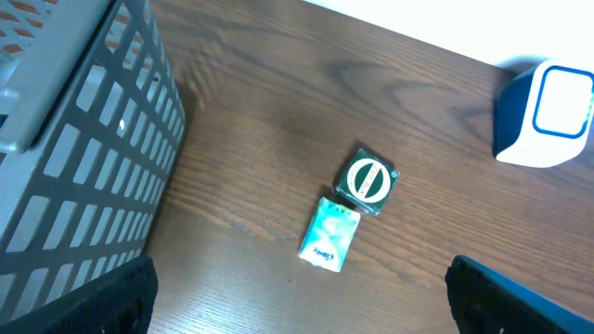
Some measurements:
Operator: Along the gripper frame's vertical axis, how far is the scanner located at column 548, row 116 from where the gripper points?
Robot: 0.035 meters down
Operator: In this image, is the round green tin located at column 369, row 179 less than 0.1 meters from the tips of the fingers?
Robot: no
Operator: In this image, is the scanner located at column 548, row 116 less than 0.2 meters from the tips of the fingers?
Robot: no
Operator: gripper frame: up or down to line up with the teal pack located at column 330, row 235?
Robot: down
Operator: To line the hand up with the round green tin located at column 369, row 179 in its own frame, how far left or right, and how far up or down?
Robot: 0.088 meters to the right / 0.108 meters down
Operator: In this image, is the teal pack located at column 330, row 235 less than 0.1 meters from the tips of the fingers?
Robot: no
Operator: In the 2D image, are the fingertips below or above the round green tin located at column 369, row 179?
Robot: below
